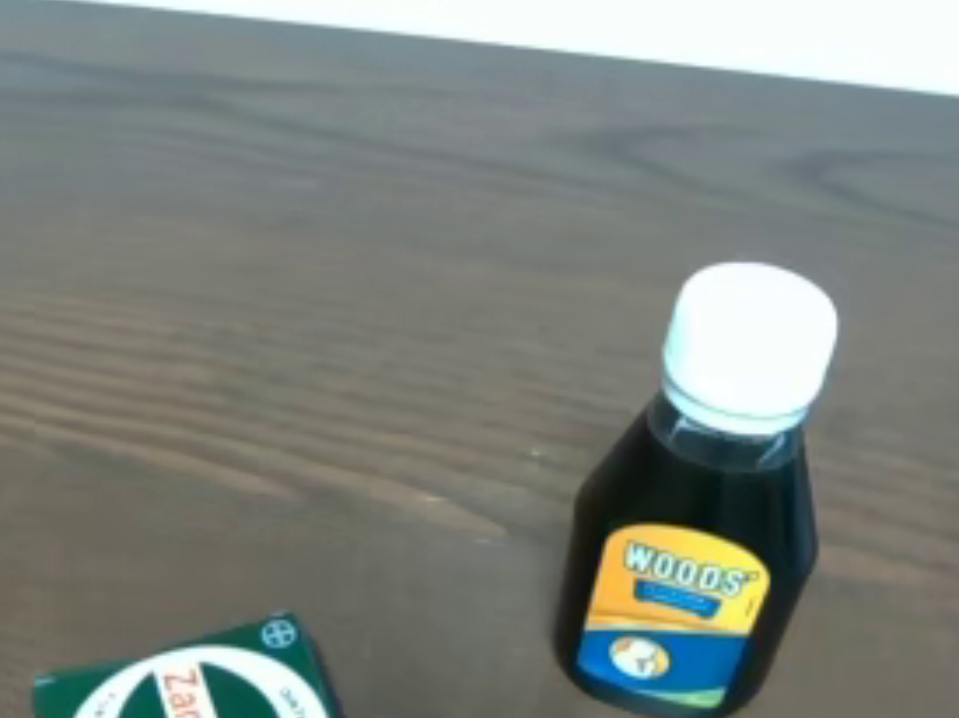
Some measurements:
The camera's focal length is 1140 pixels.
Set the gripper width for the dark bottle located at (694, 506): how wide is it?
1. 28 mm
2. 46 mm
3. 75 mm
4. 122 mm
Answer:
2
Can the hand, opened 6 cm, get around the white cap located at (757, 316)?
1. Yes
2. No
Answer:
1
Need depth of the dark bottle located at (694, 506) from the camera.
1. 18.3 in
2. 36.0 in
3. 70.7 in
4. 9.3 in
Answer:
4
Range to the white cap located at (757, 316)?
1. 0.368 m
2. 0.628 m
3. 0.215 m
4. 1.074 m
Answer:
3
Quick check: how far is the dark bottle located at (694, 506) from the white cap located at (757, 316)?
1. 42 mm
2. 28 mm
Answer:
1
